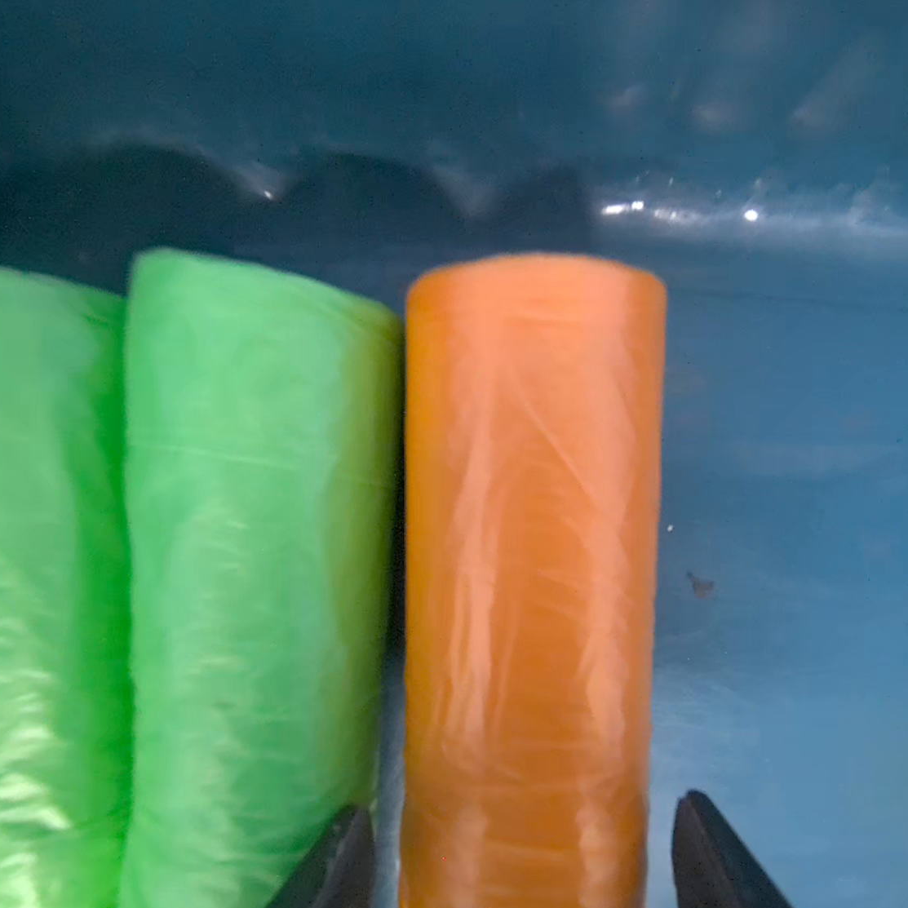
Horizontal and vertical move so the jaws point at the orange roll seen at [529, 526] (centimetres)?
To center the orange roll seen at [529, 526] on the tool axis, the gripper moves 0.2 cm to the right and 5.0 cm up.
